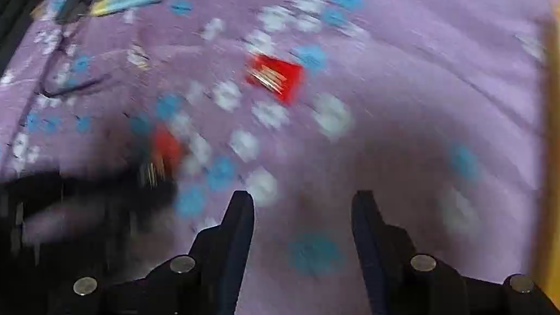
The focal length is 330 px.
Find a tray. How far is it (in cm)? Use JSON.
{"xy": [555, 160], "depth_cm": 15.2}
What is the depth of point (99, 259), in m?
0.129
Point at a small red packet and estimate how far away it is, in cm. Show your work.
Location: (276, 76)
Opposite edges: (266, 90), (281, 59)
Apparent span = sqrt((281 - 266)^2 + (90 - 59)^2) = 34 px
Real span: about 2.4 cm
Distance = focal length * real span / apparent span = 330 * 2.4 / 34 = 23.3 cm
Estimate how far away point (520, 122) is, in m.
0.181
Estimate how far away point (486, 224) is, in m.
0.161
